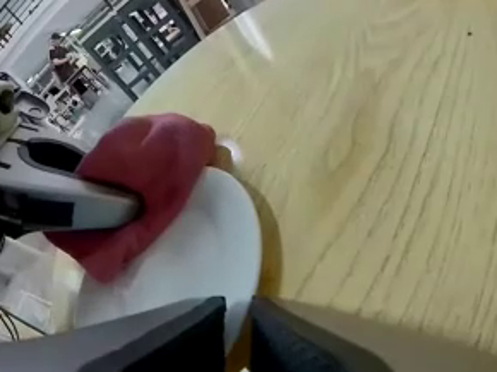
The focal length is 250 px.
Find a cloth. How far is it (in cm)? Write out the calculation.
Position in the image: (139, 184)
Opposite edges: (91, 151), (172, 220)
Span in the image = sqrt((172 - 91)^2 + (220 - 151)^2) = 106 px
Actual span: about 7.6 cm
Distance from the camera = focal length * actual span / span in the image = 250 * 7.6 / 106 = 17.9 cm
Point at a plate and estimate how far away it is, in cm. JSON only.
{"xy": [194, 242], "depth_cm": 14.7}
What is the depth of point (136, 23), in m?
2.188
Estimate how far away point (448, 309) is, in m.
0.072
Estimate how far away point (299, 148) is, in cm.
16.6
